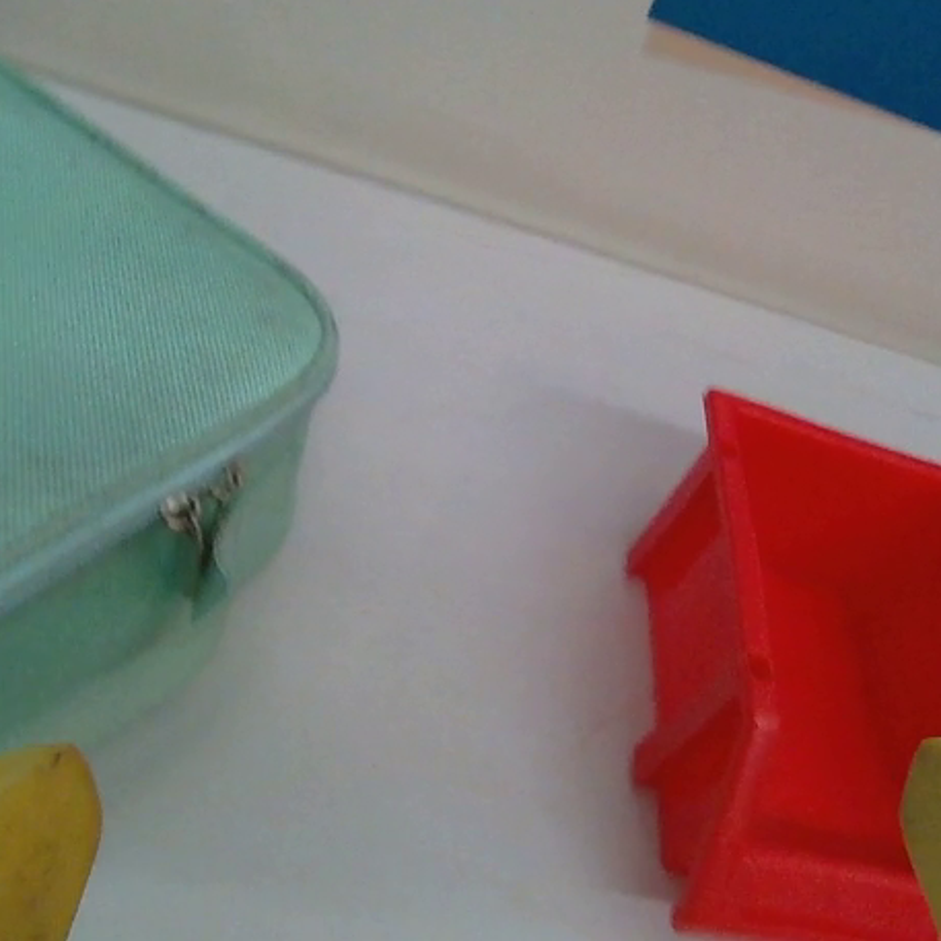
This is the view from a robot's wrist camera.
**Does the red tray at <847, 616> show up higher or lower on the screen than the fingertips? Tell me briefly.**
In the picture, the red tray at <847, 616> appears higher than the fingertips.

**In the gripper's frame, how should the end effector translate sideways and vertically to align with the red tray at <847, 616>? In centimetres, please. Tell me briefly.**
You'd move 15.9 cm to the right and 13.8 cm down.

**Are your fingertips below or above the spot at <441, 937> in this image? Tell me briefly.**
In the image, the fingertips are above the spot at <441, 937>.

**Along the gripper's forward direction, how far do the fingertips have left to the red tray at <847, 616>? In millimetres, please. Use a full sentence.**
The gripper's remaining advance to be level with the red tray at <847, 616> is 231 mm.

